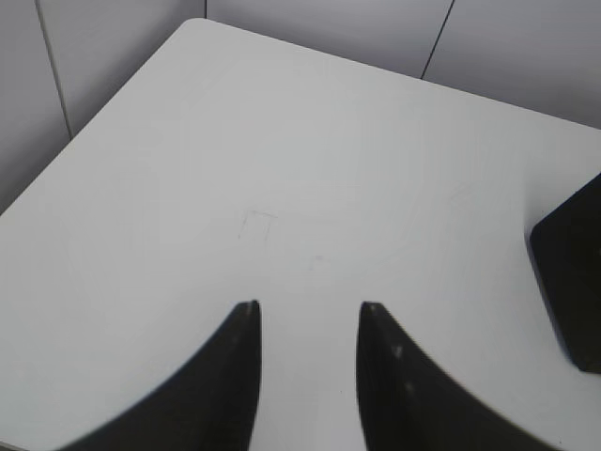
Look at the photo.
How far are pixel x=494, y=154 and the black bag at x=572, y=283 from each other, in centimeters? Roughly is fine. 21 cm
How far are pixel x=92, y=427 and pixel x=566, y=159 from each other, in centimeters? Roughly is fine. 57 cm
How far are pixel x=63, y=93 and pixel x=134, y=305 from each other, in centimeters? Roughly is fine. 26 cm
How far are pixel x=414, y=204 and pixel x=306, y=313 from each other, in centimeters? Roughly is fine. 18 cm
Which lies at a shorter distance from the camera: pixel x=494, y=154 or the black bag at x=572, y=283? the black bag at x=572, y=283
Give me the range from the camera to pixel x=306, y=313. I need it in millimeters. 376 mm
